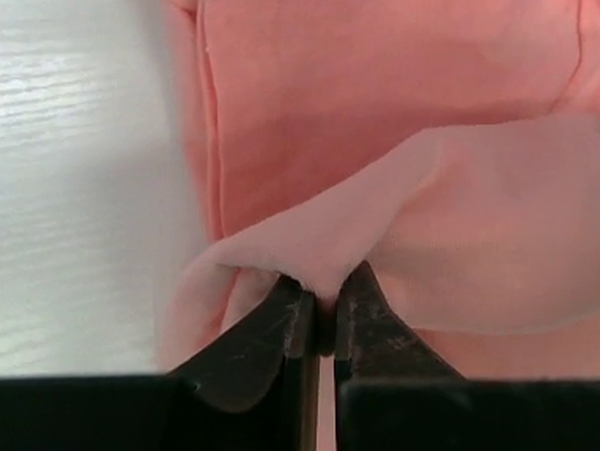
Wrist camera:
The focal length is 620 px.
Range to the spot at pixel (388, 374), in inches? 3 in
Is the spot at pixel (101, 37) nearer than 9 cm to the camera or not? nope
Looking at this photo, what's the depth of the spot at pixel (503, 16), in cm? 24 cm
